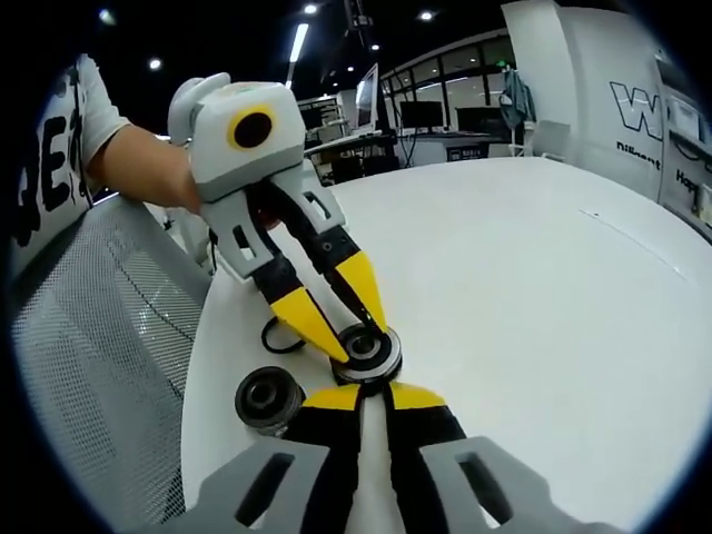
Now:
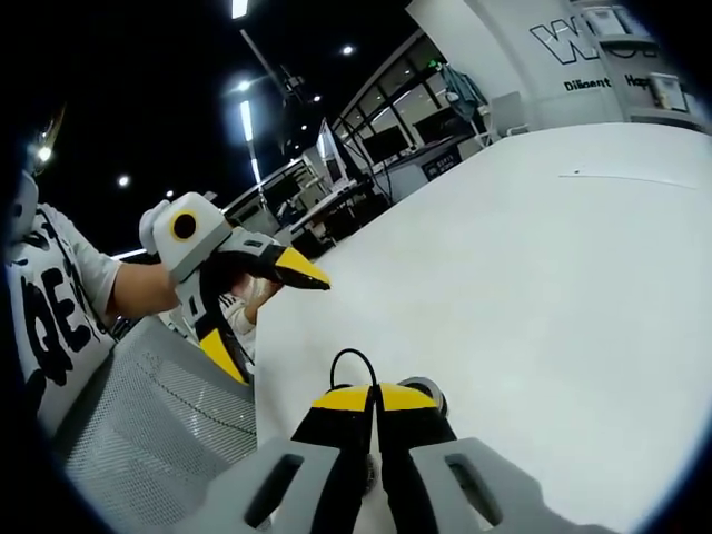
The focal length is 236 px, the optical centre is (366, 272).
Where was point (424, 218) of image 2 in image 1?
[436, 191]
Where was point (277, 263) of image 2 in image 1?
moved
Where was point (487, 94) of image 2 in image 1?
[540, 113]
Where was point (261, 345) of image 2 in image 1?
hidden
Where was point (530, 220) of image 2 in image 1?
[539, 236]
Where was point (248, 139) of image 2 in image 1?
[292, 60]
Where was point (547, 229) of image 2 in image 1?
[553, 251]
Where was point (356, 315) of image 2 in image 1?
hidden
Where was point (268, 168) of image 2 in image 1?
[299, 94]
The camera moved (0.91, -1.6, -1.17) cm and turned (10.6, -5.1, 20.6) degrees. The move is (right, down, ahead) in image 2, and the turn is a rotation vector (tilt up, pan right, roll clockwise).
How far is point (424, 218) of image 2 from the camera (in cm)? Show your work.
Same point in image 1: (436, 191)
Lens distortion: small
Without the rotation = (436, 191) rotated by (-10.6, 5.1, -20.6) degrees = (430, 213)
Disparity in x = 430 - 424 = 6 px, too small to triangulate
Depth by eye ≈ 45.2 cm
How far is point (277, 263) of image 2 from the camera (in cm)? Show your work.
Same point in image 1: it moved, so can't triangulate
Depth by eye ≈ 17.7 cm
